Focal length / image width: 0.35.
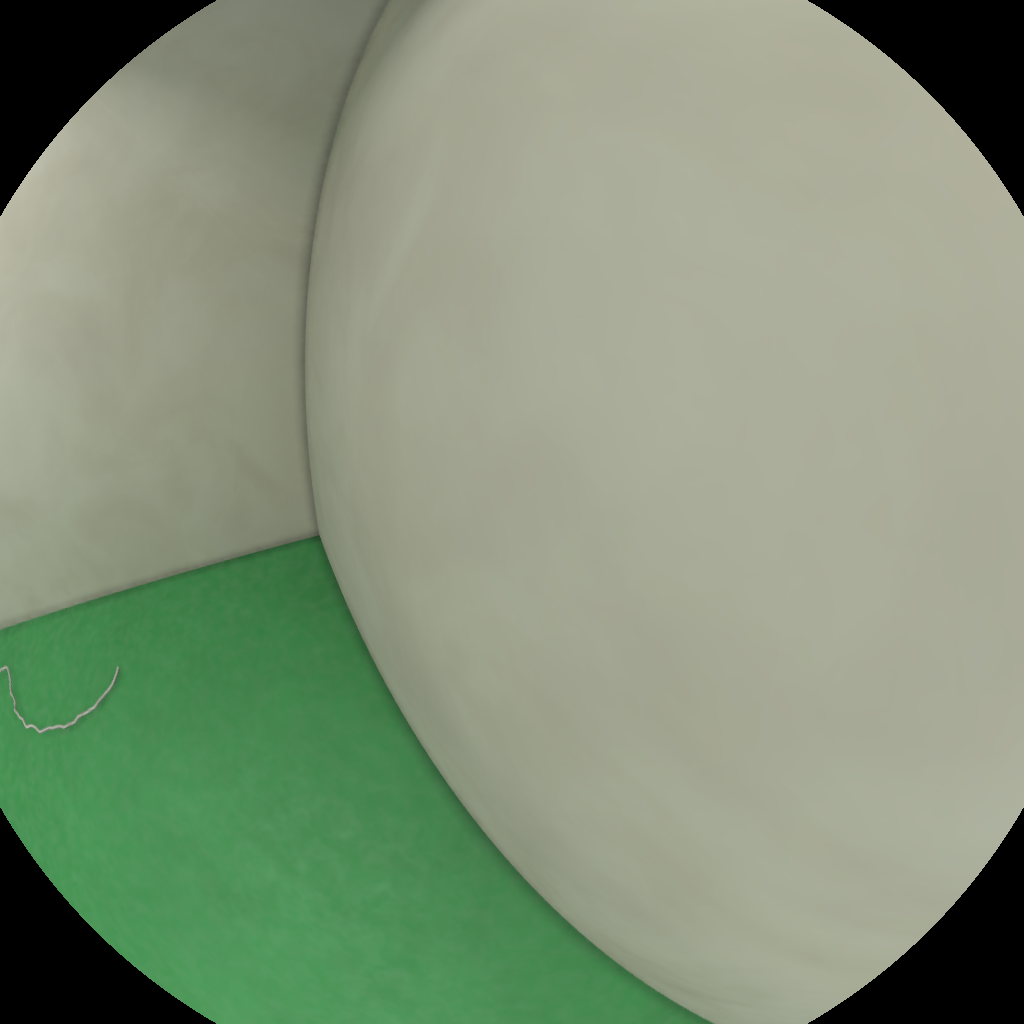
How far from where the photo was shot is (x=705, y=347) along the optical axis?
111 mm

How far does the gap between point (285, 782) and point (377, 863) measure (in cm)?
30.0

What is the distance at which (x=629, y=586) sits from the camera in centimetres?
16.8

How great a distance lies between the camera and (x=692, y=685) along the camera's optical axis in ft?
0.48

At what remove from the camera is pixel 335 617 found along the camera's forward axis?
39.91 inches

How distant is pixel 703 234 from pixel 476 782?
712 millimetres

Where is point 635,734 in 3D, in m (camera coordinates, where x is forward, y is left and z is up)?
(0.183, -0.077, -0.139)

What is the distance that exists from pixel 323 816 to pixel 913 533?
3.416 feet

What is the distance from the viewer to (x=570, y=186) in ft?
0.42

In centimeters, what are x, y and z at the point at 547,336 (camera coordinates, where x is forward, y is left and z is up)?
(17.1, -1.9, 9.2)

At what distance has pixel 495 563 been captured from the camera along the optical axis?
26.2 cm

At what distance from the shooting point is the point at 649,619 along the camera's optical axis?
16.2cm

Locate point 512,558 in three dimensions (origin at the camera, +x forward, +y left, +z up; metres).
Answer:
(0.243, 0.000, -0.032)

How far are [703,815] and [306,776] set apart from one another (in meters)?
0.91

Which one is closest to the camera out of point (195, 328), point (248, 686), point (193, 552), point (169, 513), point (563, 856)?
point (563, 856)

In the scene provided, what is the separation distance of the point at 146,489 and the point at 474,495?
1.20 m

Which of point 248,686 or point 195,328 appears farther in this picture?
point 248,686

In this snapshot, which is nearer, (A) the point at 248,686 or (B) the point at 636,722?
(B) the point at 636,722

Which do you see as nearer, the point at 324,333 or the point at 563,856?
the point at 563,856

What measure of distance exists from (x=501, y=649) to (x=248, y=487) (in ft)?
3.68

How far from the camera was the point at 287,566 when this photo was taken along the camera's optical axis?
110.8cm

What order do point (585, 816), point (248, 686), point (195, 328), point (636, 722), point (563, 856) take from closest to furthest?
point (636, 722) < point (585, 816) < point (563, 856) < point (195, 328) < point (248, 686)

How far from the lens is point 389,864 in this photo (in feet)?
1.62
